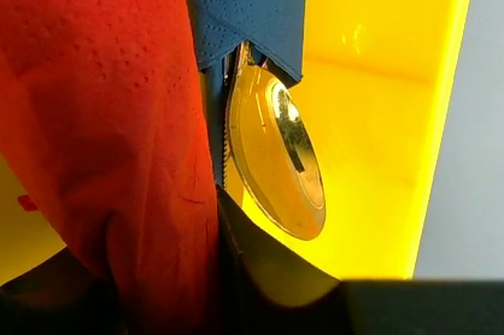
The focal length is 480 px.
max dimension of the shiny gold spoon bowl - 0.065 m
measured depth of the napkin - 0.073 m
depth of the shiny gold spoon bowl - 0.158 m
